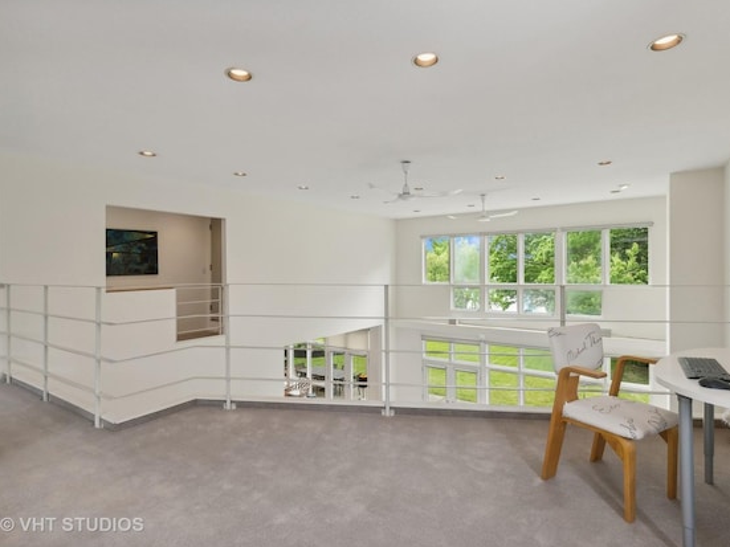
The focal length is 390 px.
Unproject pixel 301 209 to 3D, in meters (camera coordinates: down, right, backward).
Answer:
(-1.16, -1.14, -7.12)

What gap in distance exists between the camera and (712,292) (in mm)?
4560

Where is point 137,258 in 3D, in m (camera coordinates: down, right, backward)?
(-0.25, -3.83, -6.74)

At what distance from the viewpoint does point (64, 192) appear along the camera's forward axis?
4.44 m

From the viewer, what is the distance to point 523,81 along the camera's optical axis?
95.7 inches

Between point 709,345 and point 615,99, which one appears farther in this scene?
point 709,345

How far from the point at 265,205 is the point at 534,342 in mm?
5662

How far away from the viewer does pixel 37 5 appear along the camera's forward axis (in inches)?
71.1

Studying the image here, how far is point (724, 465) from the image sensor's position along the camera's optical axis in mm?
2199

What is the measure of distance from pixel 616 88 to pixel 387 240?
7114 mm

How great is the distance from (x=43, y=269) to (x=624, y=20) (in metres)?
5.41

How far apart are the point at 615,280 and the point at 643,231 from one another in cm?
98

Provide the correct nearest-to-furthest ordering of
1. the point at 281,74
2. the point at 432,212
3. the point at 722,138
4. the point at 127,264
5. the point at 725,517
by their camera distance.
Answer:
the point at 725,517
the point at 281,74
the point at 722,138
the point at 127,264
the point at 432,212

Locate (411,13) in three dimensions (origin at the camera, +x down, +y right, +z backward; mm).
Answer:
(-1205, 218, -1796)

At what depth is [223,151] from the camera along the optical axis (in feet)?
13.1

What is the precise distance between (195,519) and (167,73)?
246 cm

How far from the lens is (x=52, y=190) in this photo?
435cm

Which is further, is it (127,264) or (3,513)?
(127,264)

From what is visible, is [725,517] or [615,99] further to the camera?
[615,99]

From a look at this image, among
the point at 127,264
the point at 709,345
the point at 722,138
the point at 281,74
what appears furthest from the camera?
the point at 127,264

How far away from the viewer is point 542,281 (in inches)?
311

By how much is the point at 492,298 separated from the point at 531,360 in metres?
1.53

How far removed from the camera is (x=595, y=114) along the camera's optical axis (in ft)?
9.68
